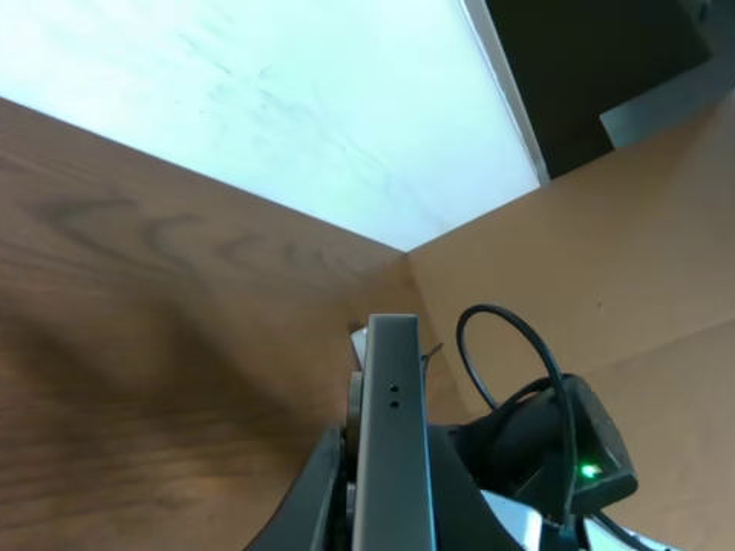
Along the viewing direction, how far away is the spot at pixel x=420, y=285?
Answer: 48 inches
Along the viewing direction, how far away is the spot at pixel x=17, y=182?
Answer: 16 inches
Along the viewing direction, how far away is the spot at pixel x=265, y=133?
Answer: 24 inches
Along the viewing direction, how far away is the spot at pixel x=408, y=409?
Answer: 3 inches
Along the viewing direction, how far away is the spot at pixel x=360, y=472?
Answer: 3 inches
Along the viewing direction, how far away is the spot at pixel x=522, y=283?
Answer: 43 inches
